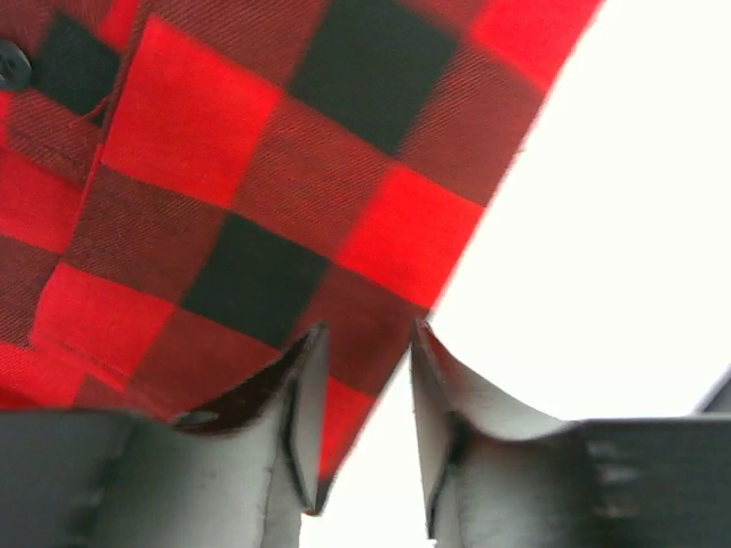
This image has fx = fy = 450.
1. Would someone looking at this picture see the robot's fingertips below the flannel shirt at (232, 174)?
Yes
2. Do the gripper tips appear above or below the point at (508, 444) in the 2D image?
Above
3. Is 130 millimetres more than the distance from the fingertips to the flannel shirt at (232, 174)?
Yes
